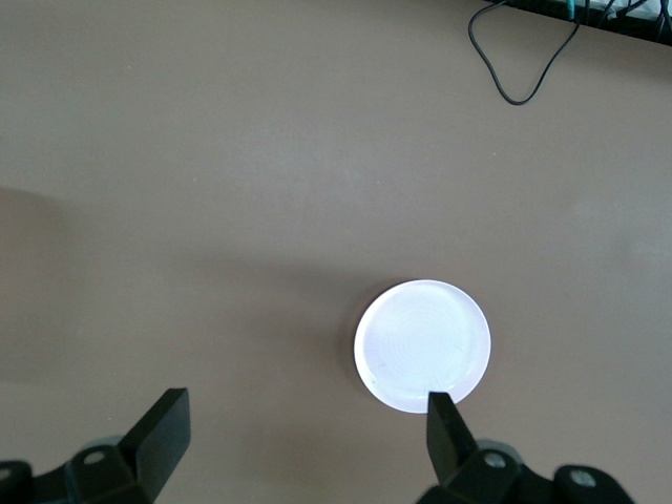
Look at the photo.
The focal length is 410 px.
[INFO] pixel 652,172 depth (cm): 55.5
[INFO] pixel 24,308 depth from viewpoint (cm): 54.2
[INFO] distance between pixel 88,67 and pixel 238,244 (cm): 29.3
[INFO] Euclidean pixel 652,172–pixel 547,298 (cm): 22.4
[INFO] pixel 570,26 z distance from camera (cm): 53.2
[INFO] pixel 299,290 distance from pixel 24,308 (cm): 37.1
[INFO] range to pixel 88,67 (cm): 51.3
